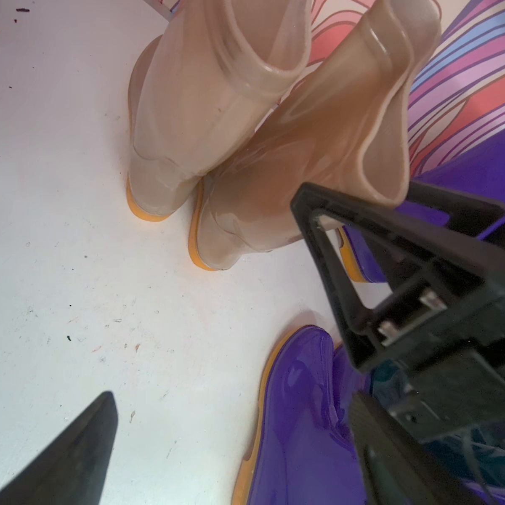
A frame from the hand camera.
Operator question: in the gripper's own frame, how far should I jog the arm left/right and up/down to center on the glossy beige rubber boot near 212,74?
left: 1.0 cm, up: 9.7 cm
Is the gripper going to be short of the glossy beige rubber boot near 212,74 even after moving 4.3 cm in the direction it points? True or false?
true
